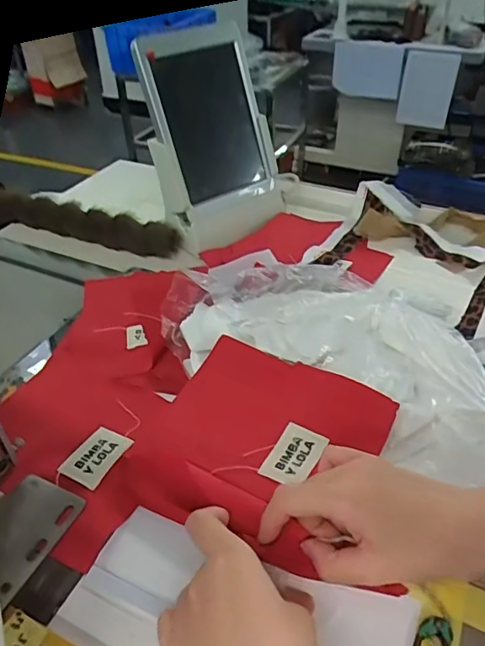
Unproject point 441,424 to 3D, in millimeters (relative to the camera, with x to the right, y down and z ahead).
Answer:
(155, 79, 400)

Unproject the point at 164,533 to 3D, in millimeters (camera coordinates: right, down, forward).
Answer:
(-53, 143, 349)

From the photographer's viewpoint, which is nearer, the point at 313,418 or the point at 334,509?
the point at 334,509

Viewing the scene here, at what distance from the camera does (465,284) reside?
1.984ft

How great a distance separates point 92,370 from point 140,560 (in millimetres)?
183

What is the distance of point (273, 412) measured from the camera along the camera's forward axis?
41.3 centimetres

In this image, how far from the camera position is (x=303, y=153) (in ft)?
8.522

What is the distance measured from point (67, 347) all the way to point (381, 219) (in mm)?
426

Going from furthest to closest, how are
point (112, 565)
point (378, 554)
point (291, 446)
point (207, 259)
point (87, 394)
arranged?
1. point (207, 259)
2. point (87, 394)
3. point (291, 446)
4. point (112, 565)
5. point (378, 554)

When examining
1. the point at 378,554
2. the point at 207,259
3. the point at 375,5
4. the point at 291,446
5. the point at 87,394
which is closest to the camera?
the point at 378,554

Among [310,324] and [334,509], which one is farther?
[310,324]

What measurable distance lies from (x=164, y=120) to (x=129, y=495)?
41.6 cm

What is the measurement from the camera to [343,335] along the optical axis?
0.454 metres

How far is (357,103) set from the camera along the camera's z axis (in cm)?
235.9

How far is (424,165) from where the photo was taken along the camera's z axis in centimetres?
220.1

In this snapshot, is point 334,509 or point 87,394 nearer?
point 334,509

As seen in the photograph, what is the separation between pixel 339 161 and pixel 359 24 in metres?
0.697

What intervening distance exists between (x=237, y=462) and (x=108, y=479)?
97mm

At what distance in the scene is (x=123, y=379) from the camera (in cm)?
45.7

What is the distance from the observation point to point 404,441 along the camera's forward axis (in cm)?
39.0

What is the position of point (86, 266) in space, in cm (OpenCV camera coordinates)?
(-19.0, -6.9, 62.5)

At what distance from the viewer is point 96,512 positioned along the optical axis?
0.361 metres

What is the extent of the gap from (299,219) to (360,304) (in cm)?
26.9
